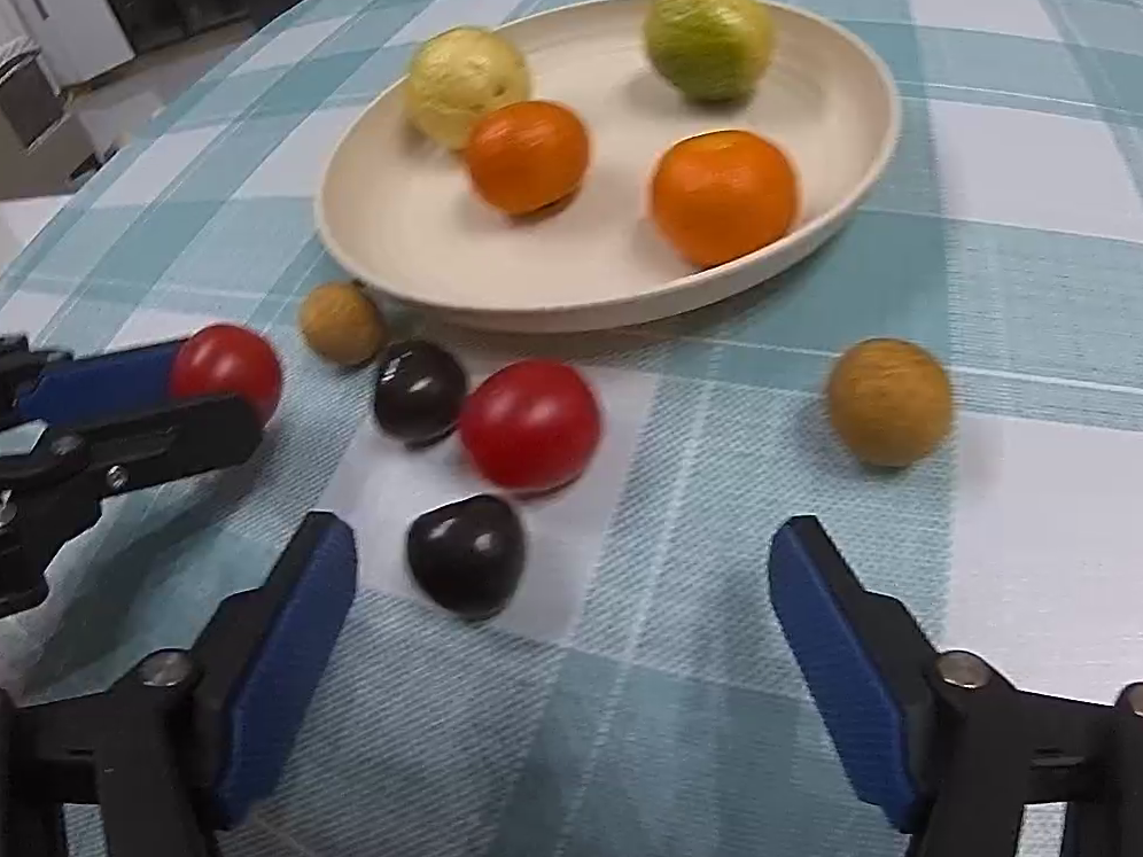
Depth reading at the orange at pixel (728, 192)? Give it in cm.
17.3cm
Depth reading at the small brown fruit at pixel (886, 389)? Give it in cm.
13.0cm
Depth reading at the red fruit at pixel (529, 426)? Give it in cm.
14.6cm
